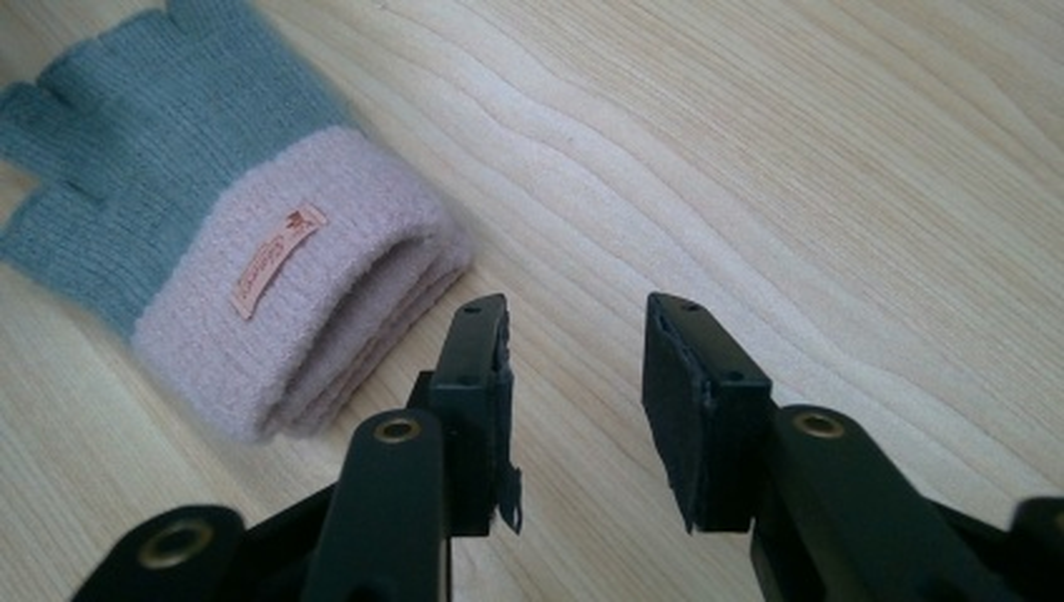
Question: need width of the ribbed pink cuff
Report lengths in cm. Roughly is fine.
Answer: Around 8 cm.

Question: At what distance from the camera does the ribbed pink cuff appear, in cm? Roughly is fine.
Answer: Around 13 cm.

